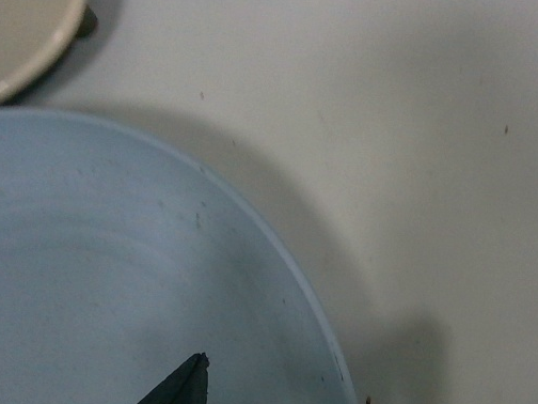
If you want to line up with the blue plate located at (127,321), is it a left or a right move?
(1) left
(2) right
1
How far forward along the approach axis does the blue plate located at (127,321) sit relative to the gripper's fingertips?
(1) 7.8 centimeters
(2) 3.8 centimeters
2
